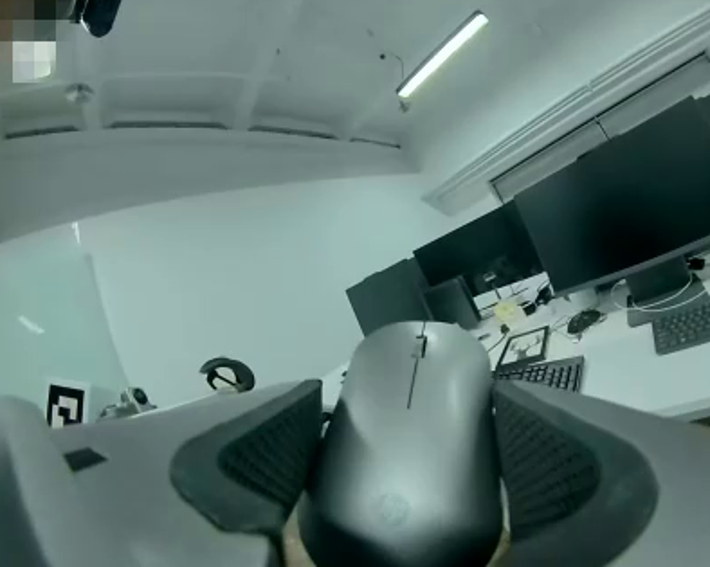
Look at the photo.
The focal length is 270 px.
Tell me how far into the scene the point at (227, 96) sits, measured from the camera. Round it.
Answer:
~2.5 meters.
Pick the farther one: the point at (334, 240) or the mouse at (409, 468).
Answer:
The point at (334, 240).
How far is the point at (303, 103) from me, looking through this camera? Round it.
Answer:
~3.0 meters.
